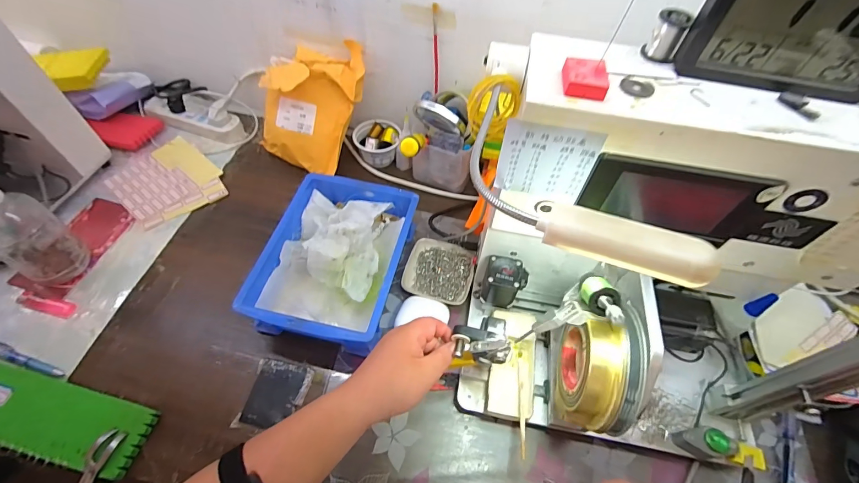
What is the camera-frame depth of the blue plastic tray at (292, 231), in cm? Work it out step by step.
Edges: (347, 177), (302, 334)
True span across the view: about 23.4 cm
Span in pixels = sqrt((347 - 302)^2 + (334 - 177)^2) = 163 px
Focal length: about 390 px
Depth = focal length * true span / span in pixels = 390 * 23.4 / 163 = 56.0 cm
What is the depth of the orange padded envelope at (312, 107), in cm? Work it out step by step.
Edges: (310, 48), (310, 172)
True span across the view: about 21.0 cm
Span in pixels = 172 - 48 = 124 px
Depth = focal length * true span / span in pixels = 390 * 21.0 / 124 = 66.0 cm
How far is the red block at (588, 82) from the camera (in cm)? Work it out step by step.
Edges: (561, 78), (608, 78)
True span across the view: about 3.5 cm
Span in pixels = 608 - 561 = 47 px
Depth = focal length * true span / span in pixels = 390 * 3.5 / 47 = 29.0 cm
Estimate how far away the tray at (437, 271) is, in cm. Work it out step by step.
Edges: (406, 262), (472, 281)
True span across the view: about 10.3 cm
Span in pixels = sqrt((472 - 406)^2 + (281 - 262)^2) = 69 px
Depth = focal length * true span / span in pixels = 390 * 10.3 / 69 = 58.2 cm
